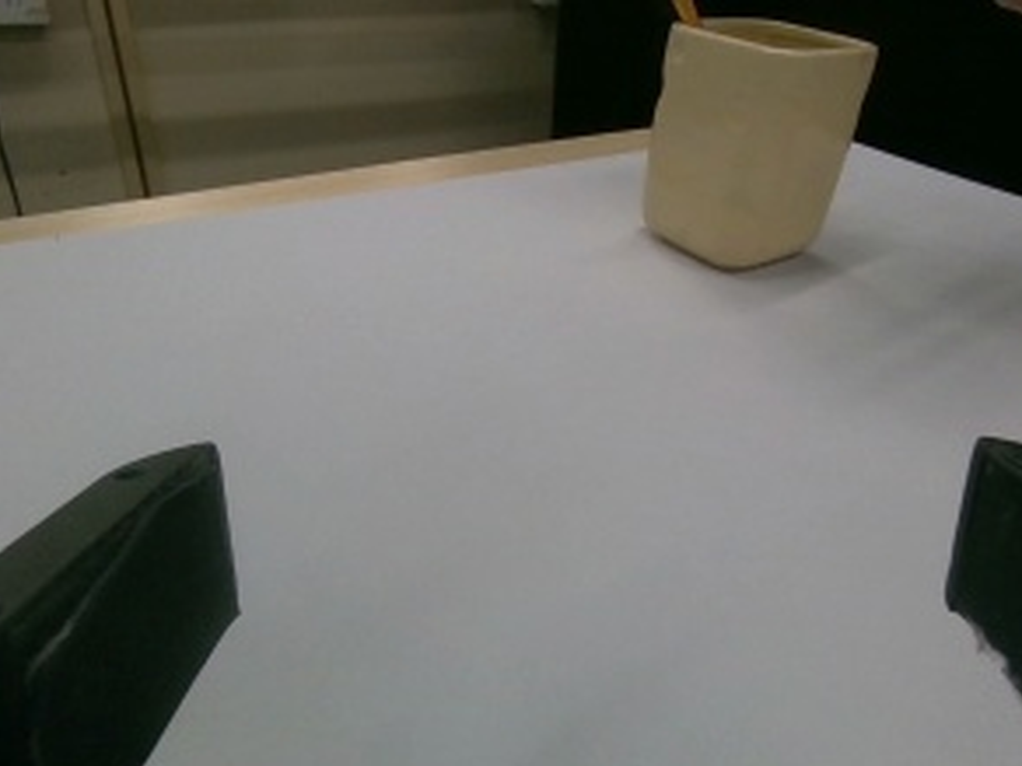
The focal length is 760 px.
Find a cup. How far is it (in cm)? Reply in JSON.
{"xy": [764, 78], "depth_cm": 34.8}
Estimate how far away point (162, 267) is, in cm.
36.1
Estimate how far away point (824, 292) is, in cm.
39.7
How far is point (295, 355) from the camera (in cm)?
30.9
